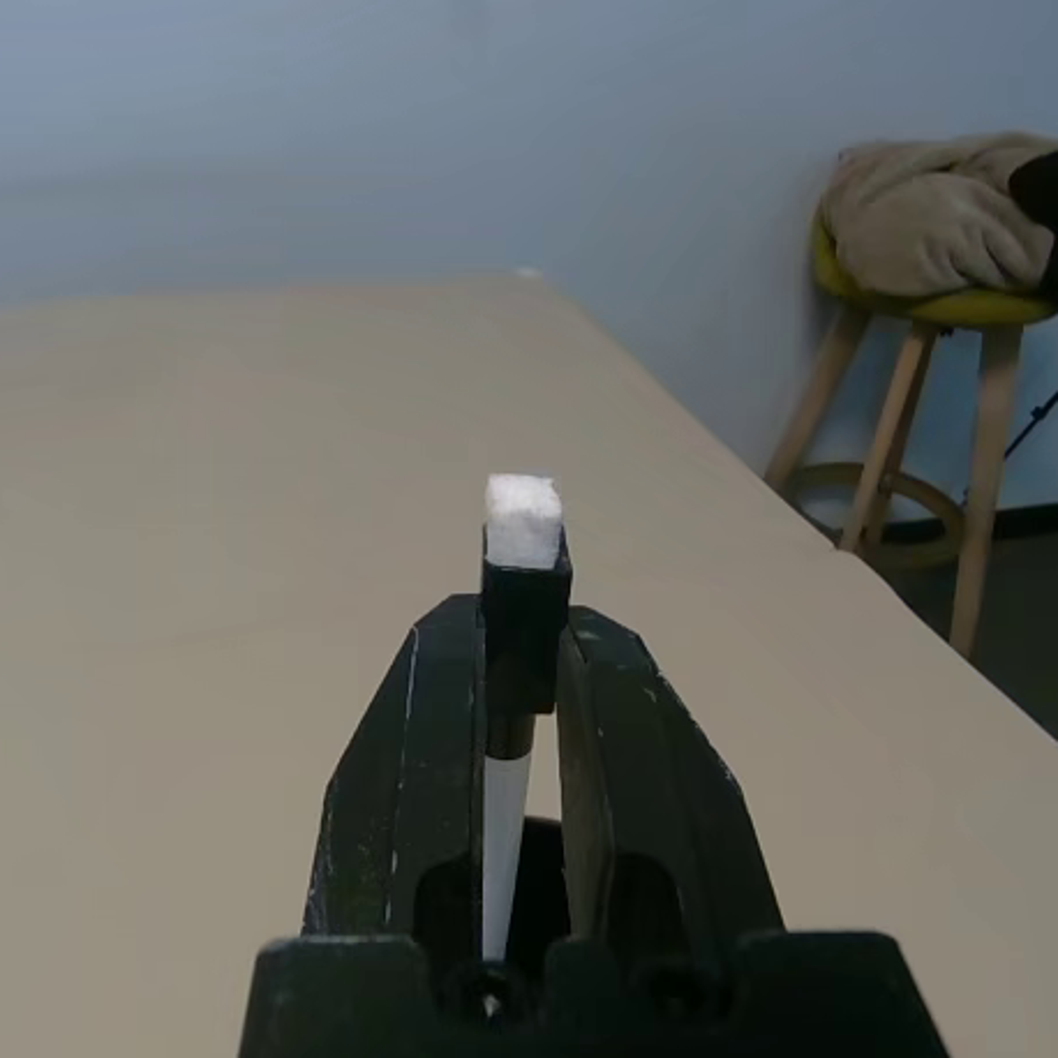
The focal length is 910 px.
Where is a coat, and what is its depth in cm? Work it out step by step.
Pixel: (962, 218)
Opposite edges: (977, 286), (1010, 135)
Apparent size = sqrt((1010 - 977)^2 + (286 - 135)^2) = 155 px
True size: about 20.2 cm
Depth = focal length * true size / apparent size = 910 * 20.2 / 155 = 118.6 cm
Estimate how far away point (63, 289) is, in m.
1.231
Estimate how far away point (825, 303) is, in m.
1.498
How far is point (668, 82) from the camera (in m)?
1.248
